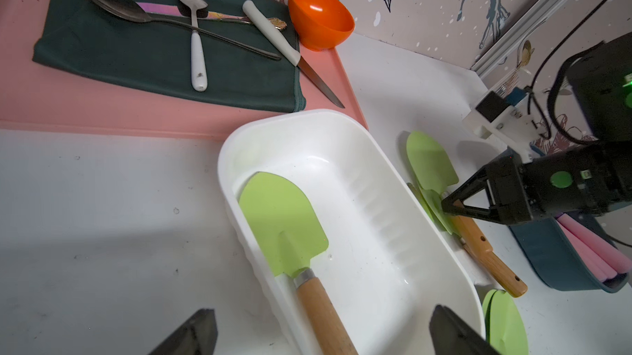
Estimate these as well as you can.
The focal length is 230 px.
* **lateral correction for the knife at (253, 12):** left
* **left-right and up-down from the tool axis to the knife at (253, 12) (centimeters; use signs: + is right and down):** [-10.3, -14.4]
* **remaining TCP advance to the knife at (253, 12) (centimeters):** 34.7
